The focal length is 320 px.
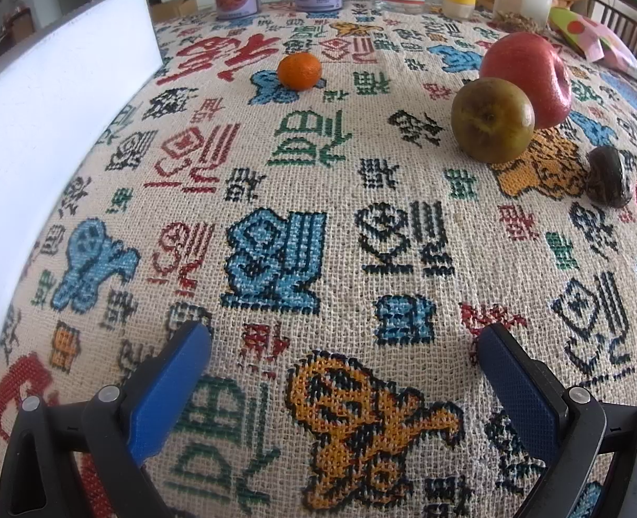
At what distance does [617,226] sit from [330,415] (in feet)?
0.61

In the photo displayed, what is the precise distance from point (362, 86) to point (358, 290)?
0.517 ft

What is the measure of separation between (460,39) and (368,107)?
208 millimetres

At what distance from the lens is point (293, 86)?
19.9cm

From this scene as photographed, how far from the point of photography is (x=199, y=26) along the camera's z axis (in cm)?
33.3

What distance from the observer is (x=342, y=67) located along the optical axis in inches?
8.87

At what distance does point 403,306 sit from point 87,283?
0.486 feet

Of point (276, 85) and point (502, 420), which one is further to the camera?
point (276, 85)

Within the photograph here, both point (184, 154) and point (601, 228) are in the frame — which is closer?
point (601, 228)

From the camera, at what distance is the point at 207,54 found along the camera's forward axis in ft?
0.87

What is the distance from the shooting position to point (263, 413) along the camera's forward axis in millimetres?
101

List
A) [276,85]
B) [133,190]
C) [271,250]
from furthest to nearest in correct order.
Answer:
[276,85], [133,190], [271,250]

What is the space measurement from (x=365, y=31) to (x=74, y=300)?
34.2 centimetres

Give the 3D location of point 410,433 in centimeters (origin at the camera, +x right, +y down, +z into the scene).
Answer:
(2.9, 5.9, 9.3)

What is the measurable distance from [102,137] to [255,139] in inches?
5.50

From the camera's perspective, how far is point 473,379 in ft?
0.33

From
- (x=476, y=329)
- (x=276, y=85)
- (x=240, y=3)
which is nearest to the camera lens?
(x=476, y=329)

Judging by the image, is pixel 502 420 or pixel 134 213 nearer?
pixel 502 420

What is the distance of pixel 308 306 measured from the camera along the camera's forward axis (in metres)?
0.12

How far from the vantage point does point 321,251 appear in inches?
5.26

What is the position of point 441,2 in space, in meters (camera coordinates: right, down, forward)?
(0.160, -0.342, 0.309)

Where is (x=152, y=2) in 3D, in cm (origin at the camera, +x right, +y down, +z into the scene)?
(-156.2, -222.7, 191.7)

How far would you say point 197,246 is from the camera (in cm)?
13.9
